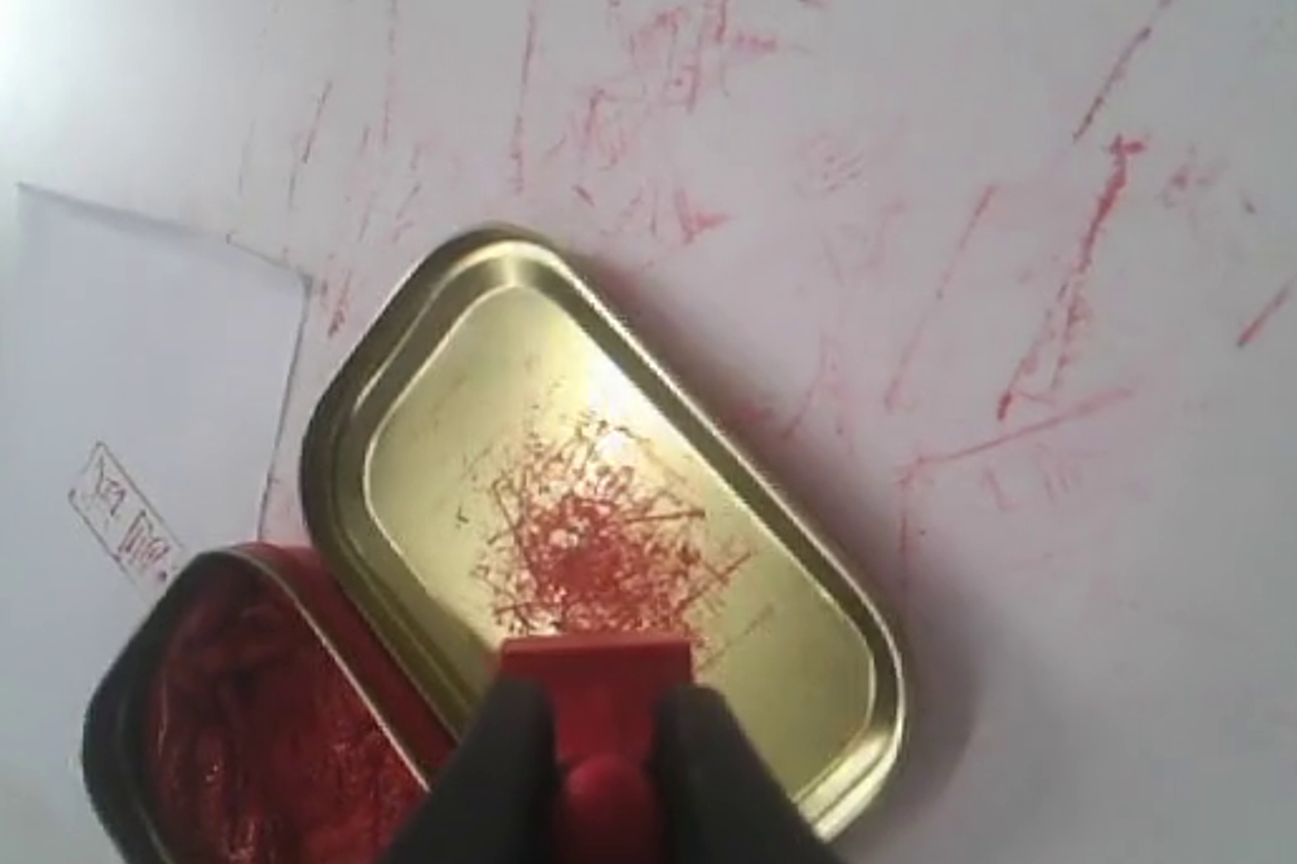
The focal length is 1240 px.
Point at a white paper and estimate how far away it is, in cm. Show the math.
Pixel: (124, 457)
Endpoints: (51, 798), (168, 226)
Size in the image = √((168 − 51)² + (798 − 226)²) = 584 px
Physical size ≈ 14.8 cm
Distance from the camera = focal length × physical size ÷ size in the image = 1240 × 14.8 ÷ 584 = 31.4 cm
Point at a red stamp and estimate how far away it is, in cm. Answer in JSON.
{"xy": [595, 688], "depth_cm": 11.6}
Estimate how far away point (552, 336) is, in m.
0.240
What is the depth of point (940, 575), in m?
0.207
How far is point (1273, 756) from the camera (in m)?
0.185
